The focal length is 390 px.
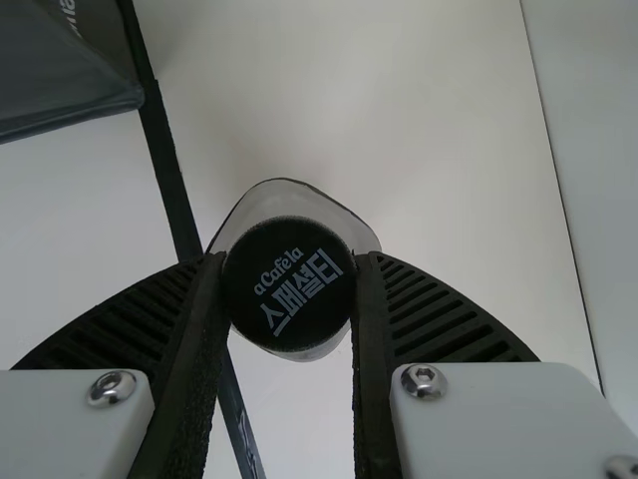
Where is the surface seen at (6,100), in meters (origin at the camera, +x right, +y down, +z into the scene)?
(-0.187, -0.083, 0.232)

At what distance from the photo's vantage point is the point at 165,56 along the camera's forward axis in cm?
29.4

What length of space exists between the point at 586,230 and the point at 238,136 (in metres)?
0.290

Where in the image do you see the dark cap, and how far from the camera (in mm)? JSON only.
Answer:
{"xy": [290, 284], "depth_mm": 109}

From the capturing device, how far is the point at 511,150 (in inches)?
12.74

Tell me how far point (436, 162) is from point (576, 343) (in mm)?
199

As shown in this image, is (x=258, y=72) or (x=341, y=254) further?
(x=258, y=72)

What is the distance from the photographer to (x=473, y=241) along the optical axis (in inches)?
12.68

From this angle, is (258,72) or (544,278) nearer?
(258,72)

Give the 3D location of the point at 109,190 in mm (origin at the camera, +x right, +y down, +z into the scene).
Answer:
(-158, -37, 292)

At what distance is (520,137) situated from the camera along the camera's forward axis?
0.324 metres

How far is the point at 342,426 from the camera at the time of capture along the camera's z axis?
0.315m

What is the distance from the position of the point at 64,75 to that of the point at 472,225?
30.2 centimetres

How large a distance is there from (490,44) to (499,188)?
11.8 cm

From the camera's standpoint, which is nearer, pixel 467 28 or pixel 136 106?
pixel 136 106

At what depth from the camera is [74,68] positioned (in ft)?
0.730

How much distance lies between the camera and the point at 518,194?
0.325 m

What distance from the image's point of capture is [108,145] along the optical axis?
291mm
